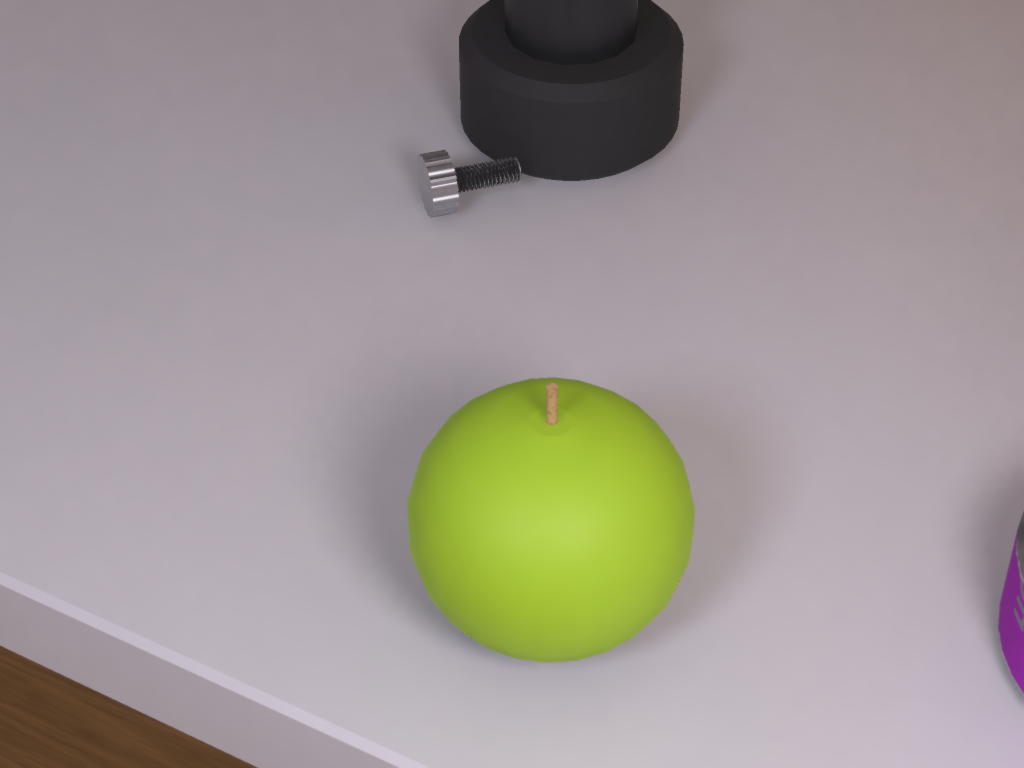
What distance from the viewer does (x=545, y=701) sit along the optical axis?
45.1cm

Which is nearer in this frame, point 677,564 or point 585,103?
point 677,564

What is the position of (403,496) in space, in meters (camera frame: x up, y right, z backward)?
(-0.029, -0.028, -0.501)

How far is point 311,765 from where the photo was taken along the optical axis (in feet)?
1.503

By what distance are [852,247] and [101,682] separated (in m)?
0.249

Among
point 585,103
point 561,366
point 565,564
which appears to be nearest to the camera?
point 565,564

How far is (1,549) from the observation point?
19.19 inches

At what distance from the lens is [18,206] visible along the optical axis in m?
0.594

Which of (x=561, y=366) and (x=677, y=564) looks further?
(x=561, y=366)

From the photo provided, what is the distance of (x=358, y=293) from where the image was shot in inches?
22.14

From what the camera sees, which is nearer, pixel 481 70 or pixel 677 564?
pixel 677 564

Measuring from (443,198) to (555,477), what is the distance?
0.576ft

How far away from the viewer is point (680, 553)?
0.437 m

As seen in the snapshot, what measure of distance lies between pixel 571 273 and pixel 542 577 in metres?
0.166

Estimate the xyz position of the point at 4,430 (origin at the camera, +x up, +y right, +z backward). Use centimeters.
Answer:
(-1.2, -13.4, -52.0)

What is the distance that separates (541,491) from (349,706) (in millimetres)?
73

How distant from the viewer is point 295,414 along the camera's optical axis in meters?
0.524

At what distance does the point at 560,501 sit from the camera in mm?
420

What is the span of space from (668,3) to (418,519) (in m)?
0.302

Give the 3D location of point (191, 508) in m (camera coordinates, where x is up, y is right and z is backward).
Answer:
(-0.032, -0.081, -0.498)

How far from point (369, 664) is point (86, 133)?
242 mm

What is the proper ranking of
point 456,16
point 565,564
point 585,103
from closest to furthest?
point 565,564, point 585,103, point 456,16

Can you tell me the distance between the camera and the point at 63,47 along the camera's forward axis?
0.662 metres
